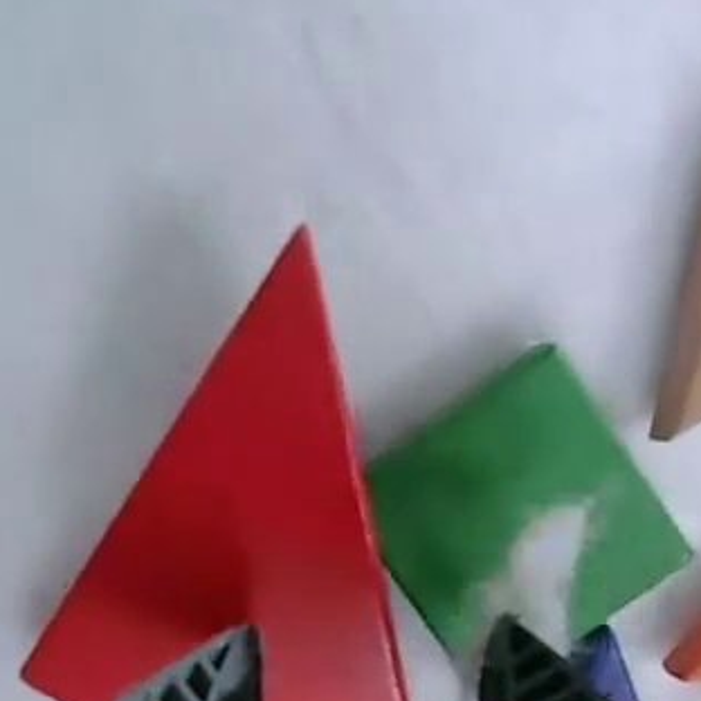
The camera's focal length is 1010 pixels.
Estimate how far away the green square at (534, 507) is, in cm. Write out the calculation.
Actual size ≈ 3.5 cm
Edge pixels: (403, 595), (623, 448)
Apparent size = √((623 - 403)² + (595 - 448)²) = 265 px
Depth = focal length × actual size / apparent size = 1010 × 3.5 / 265 = 13.3 cm
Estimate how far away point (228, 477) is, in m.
0.123
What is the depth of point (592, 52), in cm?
13.6
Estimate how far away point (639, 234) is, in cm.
14.0
